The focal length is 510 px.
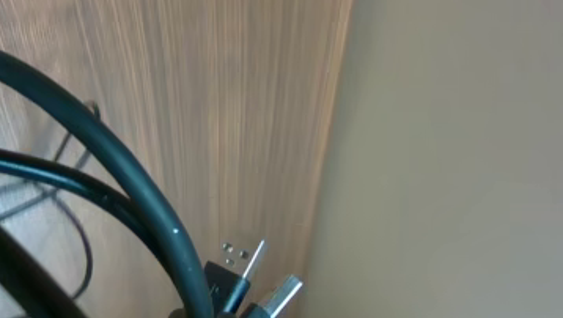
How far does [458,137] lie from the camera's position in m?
0.518

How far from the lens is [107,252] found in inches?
18.42

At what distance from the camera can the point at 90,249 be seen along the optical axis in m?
0.450

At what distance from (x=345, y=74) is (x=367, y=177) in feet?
0.424

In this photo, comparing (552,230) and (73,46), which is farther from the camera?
(552,230)

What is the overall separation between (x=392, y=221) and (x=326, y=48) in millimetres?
230

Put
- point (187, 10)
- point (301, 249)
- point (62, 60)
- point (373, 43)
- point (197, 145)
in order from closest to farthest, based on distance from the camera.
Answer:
point (62, 60) < point (187, 10) < point (197, 145) < point (373, 43) < point (301, 249)

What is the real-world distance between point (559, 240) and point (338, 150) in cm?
25.1

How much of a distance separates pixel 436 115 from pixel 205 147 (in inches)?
9.00

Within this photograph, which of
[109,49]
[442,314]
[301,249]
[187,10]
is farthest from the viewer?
[301,249]

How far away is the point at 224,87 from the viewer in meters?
0.456

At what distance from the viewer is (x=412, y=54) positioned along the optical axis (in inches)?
20.27

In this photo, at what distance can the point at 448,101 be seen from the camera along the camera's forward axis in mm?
508

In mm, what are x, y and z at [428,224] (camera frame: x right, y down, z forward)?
(160, 72, 594)

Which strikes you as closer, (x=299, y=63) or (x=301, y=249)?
(x=299, y=63)

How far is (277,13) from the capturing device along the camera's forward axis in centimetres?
45.1

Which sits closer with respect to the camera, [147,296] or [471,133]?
[471,133]

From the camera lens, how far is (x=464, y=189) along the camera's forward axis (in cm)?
53.8

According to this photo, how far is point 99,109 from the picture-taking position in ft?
1.228

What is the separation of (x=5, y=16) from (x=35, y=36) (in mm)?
23

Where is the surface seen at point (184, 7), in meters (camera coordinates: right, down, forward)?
(-0.074, -0.115, 0.379)

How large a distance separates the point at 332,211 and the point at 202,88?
12.96 inches

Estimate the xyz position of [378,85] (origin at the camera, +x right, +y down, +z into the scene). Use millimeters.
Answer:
(100, -78, 562)
